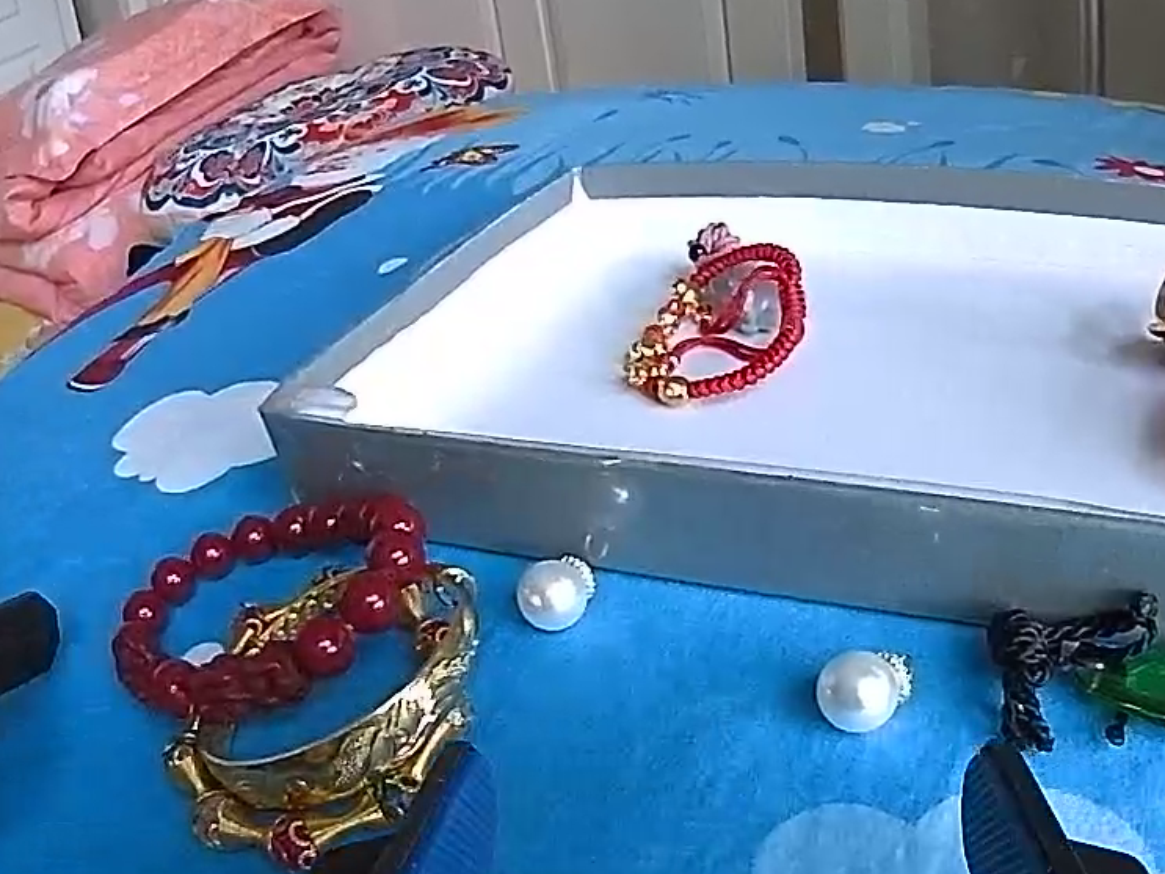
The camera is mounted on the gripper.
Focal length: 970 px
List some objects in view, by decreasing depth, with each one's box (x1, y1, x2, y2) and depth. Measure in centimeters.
- red bead bracelet: [621, 224, 806, 406], 27.9 cm
- white pearl earring: [516, 555, 596, 632], 18.3 cm
- red bead bracelet: [113, 496, 428, 725], 17.0 cm
- white pearl earring: [815, 651, 913, 734], 15.6 cm
- gold bracelet: [165, 566, 478, 871], 15.0 cm

